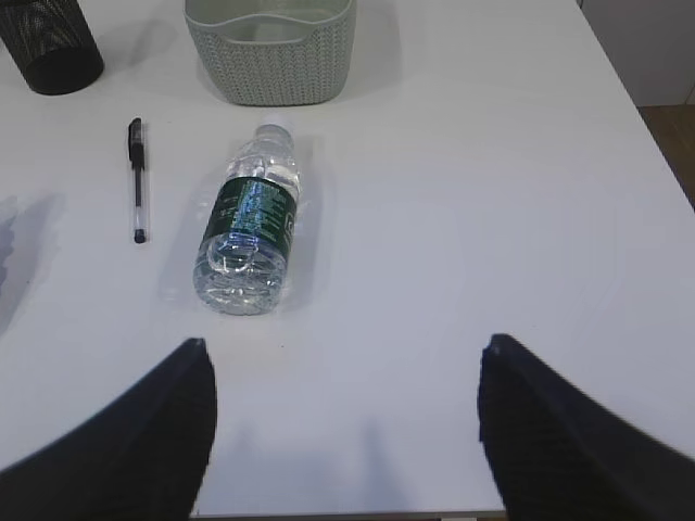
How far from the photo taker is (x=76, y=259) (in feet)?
1.372

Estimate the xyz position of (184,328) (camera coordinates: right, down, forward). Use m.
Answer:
(-0.117, 0.062, 0.377)

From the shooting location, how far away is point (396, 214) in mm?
436

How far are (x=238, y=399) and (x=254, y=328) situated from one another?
0.170 feet

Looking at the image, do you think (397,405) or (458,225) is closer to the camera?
(397,405)

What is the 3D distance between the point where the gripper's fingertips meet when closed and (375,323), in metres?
0.256

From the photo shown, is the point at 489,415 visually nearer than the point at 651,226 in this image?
Yes

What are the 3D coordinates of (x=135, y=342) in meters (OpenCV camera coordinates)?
(-0.149, 0.071, 0.372)

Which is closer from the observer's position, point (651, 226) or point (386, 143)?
point (651, 226)

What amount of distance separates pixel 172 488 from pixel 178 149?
1.440 feet

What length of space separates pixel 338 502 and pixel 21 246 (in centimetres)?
31.7

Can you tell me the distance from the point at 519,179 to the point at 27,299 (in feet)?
1.303

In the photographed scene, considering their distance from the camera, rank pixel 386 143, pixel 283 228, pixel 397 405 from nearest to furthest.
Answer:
pixel 397 405
pixel 283 228
pixel 386 143

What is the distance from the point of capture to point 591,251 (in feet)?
1.329

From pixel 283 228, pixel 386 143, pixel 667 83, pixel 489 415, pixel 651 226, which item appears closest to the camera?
pixel 489 415

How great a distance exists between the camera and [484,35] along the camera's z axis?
586 mm

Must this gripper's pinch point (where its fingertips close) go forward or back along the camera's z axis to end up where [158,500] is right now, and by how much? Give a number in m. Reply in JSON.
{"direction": "back", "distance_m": 0.034}

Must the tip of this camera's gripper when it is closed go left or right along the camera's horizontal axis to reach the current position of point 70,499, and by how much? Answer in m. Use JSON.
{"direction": "left", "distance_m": 0.032}

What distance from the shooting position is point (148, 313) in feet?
1.267

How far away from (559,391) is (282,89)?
0.455m

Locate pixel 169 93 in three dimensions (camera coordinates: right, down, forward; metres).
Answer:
(-0.183, -0.149, 0.545)

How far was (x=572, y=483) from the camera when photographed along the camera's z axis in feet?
0.250

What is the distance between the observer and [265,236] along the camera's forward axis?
1.173ft

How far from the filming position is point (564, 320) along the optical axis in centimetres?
37.0

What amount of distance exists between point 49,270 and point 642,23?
1421 millimetres

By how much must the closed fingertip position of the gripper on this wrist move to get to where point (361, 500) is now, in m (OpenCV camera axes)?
(0.008, 0.122, 0.183)

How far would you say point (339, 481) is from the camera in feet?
1.021
